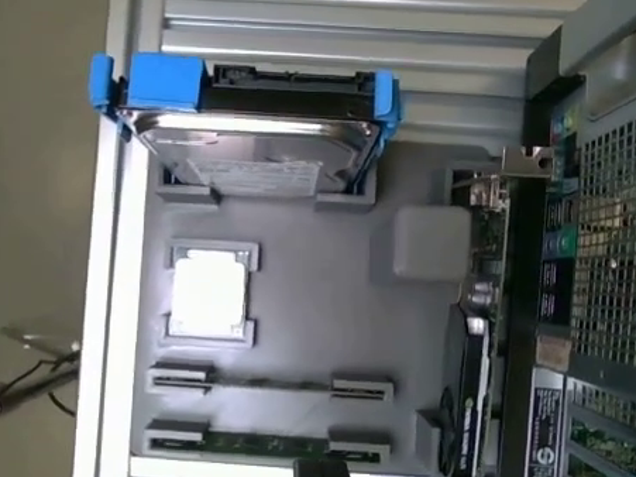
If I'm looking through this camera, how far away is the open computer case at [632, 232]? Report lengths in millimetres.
260 millimetres
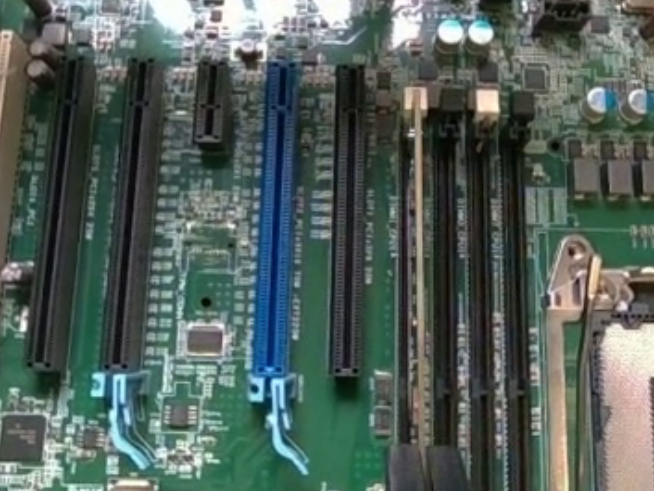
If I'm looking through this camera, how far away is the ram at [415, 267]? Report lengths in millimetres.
210 millimetres
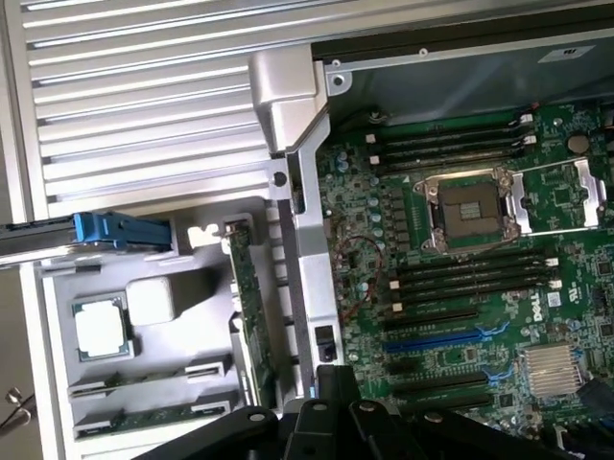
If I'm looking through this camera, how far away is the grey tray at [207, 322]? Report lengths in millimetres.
368 millimetres
